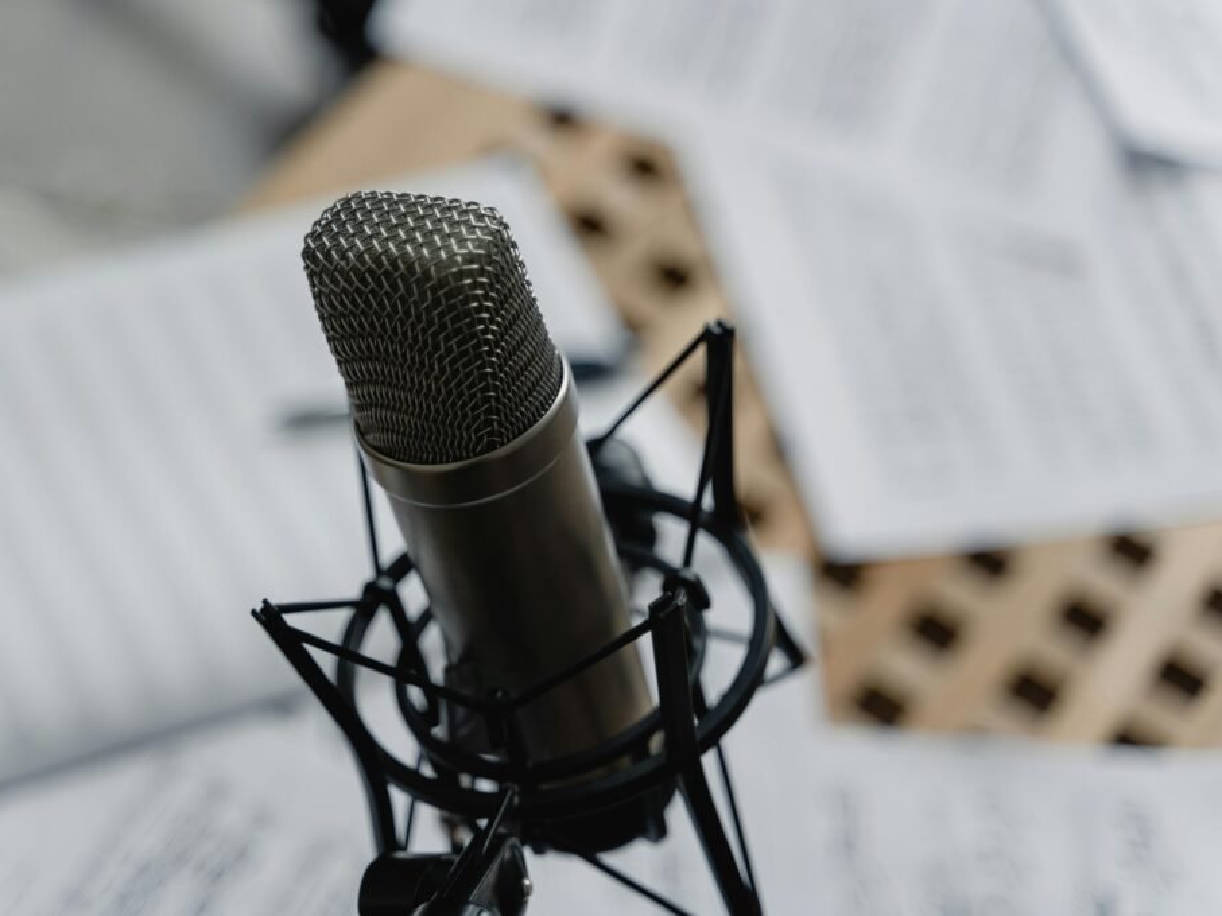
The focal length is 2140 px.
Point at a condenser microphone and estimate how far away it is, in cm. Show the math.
Position in the image: (480, 460)
Opposite edges: (380, 194), (588, 749)
Apparent span = sqrt((588 - 380)**2 + (749 - 194)**2) = 593 px
True span ~ 14.2 cm
Depth = focal length * true span / apparent span = 2140 * 14.2 / 593 = 51.2 cm
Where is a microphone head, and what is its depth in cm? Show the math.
Position in the image: (429, 326)
Opposite edges: (357, 193), (497, 447)
Apparent span = sqrt((497 - 357)**2 + (447 - 193)**2) = 290 px
True span ~ 6.7 cm
Depth = focal length * true span / apparent span = 2140 * 6.7 / 290 = 49.4 cm
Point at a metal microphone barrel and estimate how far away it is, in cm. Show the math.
Position in the image: (524, 578)
Opposite edges: (477, 457), (585, 746)
Apparent span = sqrt((585 - 477)**2 + (746 - 457)**2) = 309 px
True span ~ 7.9 cm
Depth = focal length * true span / apparent span = 2140 * 7.9 / 309 = 54.7 cm
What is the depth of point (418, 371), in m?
0.493
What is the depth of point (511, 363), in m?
0.504
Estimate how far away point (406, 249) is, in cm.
48.4
